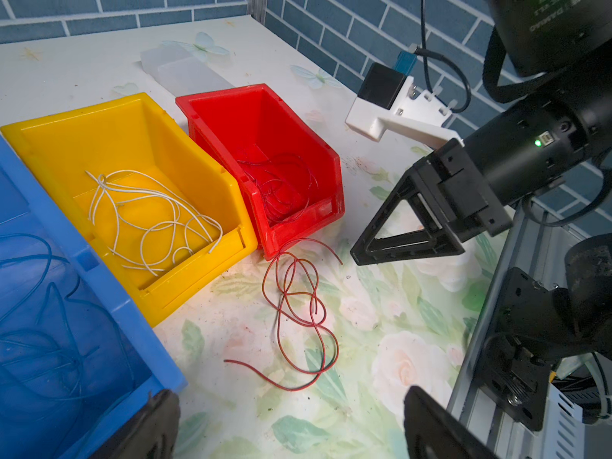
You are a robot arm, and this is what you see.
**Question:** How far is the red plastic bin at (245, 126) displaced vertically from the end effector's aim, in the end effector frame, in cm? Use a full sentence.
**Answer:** On the wrist cam picture, the red plastic bin at (245, 126) is away from where the fingers aim, vertically, by 6.6 cm up.

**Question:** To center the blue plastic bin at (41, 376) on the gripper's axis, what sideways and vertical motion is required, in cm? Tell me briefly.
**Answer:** Move 18.1 cm left and 7.6 cm down.

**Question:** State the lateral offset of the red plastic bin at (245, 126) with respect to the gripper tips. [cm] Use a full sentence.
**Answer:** The left/right gap between the gripper fingers and the red plastic bin at (245, 126) measures 5.7 cm left.

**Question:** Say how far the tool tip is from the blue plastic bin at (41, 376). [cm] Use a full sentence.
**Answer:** From the fingertips, the distance to the blue plastic bin at (41, 376) comes to 20.6 cm.

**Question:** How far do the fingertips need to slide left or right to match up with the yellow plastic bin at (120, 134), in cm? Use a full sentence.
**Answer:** The sideways correction needed to align the end effector with the yellow plastic bin at (120, 134) is 16.8 cm left.

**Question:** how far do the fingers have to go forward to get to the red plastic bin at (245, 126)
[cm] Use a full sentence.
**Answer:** The forward distance from the fingertips along the approach axis to the red plastic bin at (245, 126) is 30.1 cm.

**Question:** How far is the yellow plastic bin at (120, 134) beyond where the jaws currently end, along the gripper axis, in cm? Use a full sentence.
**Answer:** The fingertips would come level with the yellow plastic bin at (120, 134) after a forward move of 21.3 cm.

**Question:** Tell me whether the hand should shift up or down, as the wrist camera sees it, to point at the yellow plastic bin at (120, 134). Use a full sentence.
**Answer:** To point right at the yellow plastic bin at (120, 134), the image-frame shift for the gripper is up.

